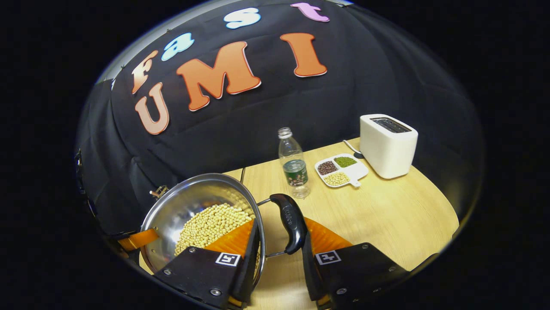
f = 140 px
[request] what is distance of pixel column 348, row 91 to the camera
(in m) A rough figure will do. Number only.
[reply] 0.54
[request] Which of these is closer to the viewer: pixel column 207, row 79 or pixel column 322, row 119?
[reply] pixel column 207, row 79
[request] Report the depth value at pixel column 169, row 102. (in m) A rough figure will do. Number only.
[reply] 0.46
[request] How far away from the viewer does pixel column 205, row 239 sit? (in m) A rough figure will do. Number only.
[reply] 0.17
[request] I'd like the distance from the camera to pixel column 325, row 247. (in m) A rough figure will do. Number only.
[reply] 0.07
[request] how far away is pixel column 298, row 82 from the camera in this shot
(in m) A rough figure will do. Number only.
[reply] 0.52
